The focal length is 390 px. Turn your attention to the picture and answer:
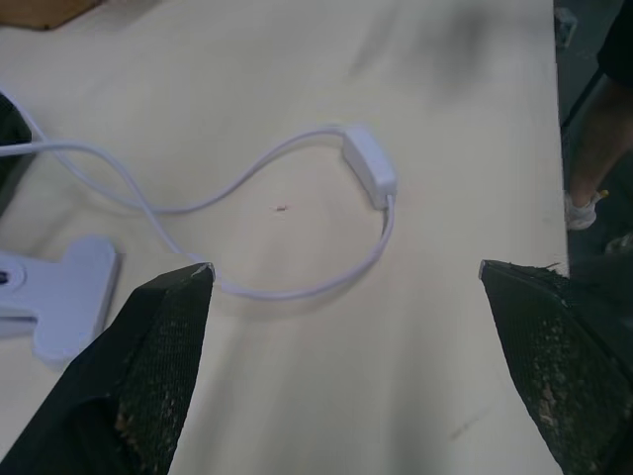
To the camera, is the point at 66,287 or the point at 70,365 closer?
the point at 70,365

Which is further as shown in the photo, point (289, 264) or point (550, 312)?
point (289, 264)

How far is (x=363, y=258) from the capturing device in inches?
8.54

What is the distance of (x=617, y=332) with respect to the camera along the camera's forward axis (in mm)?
63

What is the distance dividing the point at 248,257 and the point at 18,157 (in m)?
0.204

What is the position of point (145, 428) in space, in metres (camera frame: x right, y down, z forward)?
(-0.028, 0.031, 0.064)

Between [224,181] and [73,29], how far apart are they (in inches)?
13.22

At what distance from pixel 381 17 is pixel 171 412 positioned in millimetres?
426

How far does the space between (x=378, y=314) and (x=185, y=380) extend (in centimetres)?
12.8

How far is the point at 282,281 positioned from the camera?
21.1cm

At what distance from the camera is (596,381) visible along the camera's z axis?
0.062 m

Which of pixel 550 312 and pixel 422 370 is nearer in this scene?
pixel 550 312

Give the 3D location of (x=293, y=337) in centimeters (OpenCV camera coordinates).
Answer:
(-1.1, 4.8, 19.0)

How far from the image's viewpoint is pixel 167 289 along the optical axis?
0.255 ft

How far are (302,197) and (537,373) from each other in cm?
18.7

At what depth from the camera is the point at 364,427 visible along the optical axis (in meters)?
0.163

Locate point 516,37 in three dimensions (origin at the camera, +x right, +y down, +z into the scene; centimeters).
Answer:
(18.6, -18.8, 35.8)

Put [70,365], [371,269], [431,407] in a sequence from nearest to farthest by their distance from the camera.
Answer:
[70,365]
[431,407]
[371,269]

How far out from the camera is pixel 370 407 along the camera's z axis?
0.168 m

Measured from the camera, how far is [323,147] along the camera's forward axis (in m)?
0.276

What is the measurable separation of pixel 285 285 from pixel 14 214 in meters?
0.194

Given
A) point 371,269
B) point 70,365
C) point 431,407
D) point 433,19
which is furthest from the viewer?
point 433,19

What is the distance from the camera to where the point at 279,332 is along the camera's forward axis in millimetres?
192
